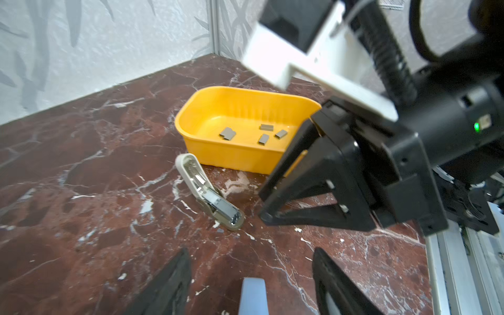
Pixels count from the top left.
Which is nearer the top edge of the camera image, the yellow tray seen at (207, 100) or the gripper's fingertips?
The yellow tray seen at (207, 100).
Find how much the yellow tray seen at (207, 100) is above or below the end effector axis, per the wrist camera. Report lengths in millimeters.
Up by 23 millimetres.
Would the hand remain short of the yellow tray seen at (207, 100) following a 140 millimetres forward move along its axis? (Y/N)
Y.
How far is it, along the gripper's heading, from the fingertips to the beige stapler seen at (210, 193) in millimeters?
127 millimetres.
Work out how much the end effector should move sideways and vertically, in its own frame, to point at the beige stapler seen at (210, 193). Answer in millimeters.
Left by 51 millimetres; down by 58 millimetres.
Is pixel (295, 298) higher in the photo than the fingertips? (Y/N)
N.
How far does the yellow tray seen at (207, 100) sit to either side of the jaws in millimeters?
Left by 82 millimetres.
